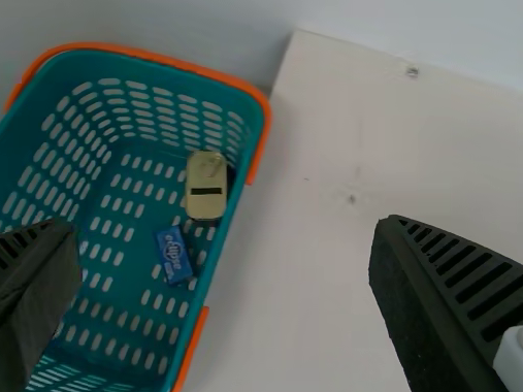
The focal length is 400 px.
the blue box at x=173, y=255 end-to-end length:
7.6 centimeters.
sensor-to-blue box at x=173, y=255 distance:
55.0 centimeters.
gripper opening for the blue box at x=173, y=255:
3.5 centimeters.
